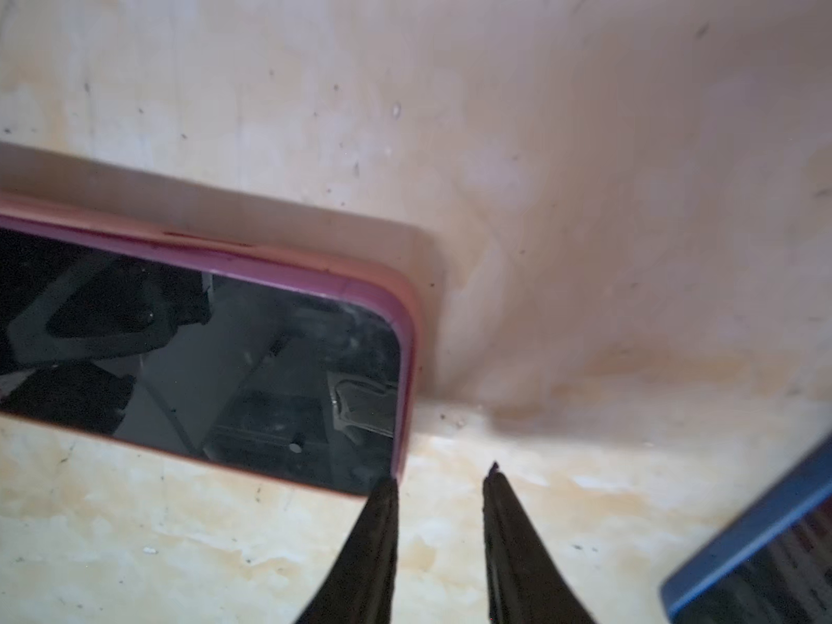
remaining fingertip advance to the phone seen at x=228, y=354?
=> It's 18 mm.
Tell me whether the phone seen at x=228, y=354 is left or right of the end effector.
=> Left, judging by the image.
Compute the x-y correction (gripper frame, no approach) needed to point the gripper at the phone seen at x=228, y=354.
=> Go 57 mm to the left and 33 mm up.
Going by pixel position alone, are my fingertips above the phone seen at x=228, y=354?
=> No.
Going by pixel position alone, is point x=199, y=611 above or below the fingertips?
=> In the picture, point x=199, y=611 is below the fingertips.
